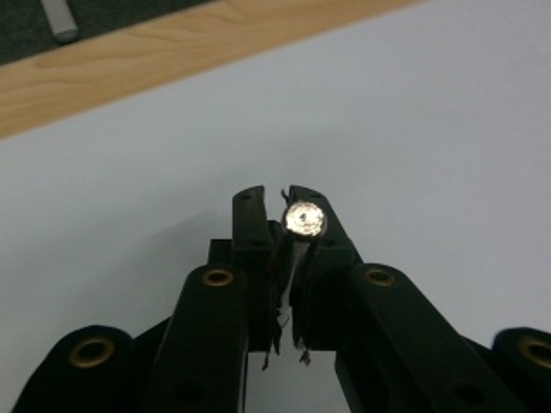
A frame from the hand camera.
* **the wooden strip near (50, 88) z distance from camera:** 19.0 centimetres
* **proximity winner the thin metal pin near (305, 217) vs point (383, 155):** the thin metal pin near (305, 217)
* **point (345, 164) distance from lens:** 16.7 centimetres
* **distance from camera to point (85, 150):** 15.5 centimetres
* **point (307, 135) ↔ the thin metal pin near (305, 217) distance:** 10.0 centimetres
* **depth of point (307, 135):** 17.2 centimetres
